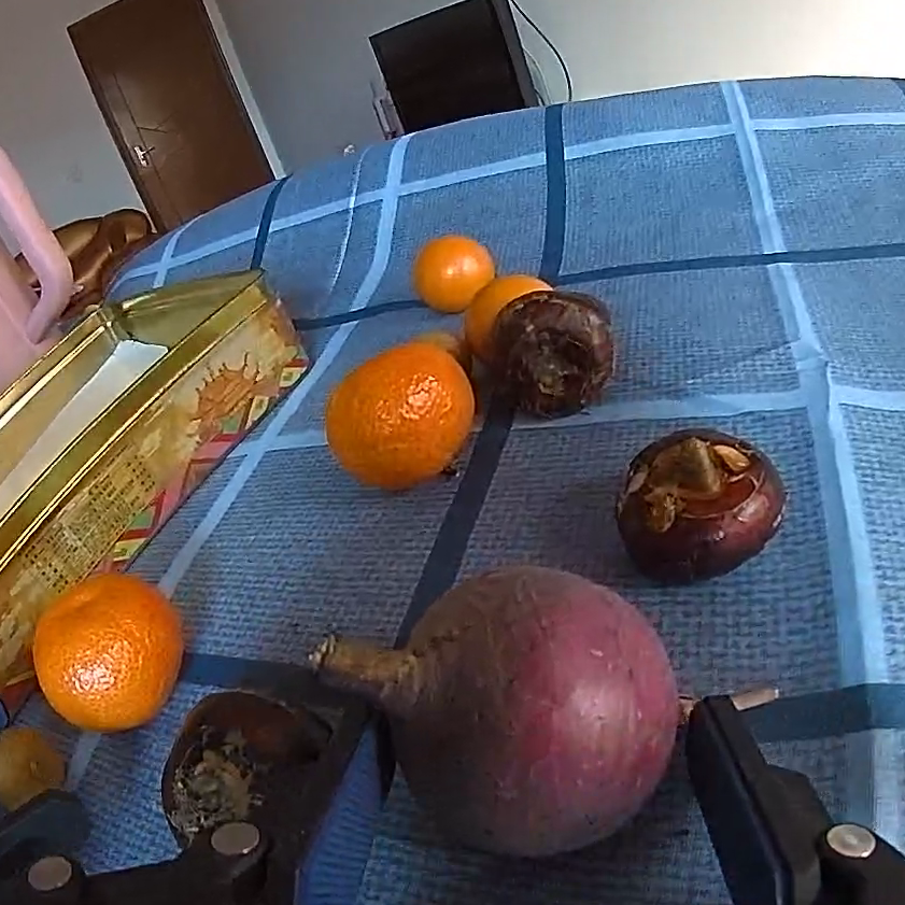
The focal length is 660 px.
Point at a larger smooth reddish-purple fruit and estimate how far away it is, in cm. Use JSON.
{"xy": [532, 698], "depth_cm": 9.0}
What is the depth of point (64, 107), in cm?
258.8
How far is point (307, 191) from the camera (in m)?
0.386
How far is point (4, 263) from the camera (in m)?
0.344
